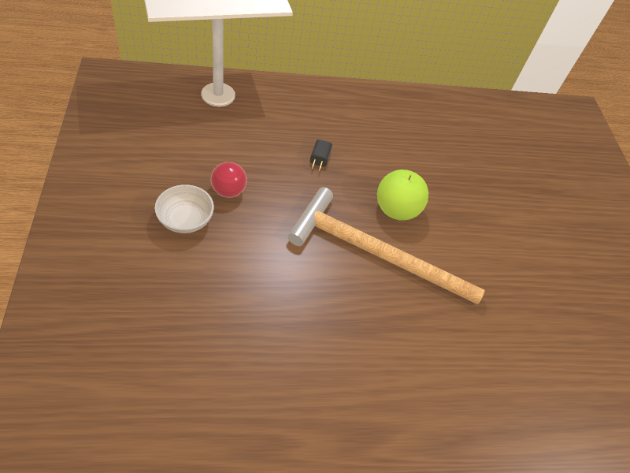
the hammer at (376, 247) camera range (inches) = 33.2
the surface at (195, 27) vs the surface at (404, 262) nearer = surface at (404, 262)
d(the surface at (453, 11), the plug at (320, 153)) (inches) = 26.6
